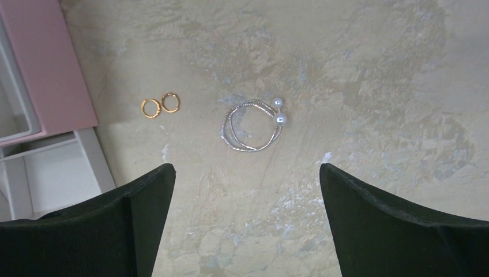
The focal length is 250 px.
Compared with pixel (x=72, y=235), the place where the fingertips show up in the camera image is higher.
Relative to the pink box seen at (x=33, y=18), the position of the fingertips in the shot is lower.
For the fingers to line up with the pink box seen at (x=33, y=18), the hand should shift 19 cm left.
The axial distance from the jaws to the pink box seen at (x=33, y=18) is 14 cm.
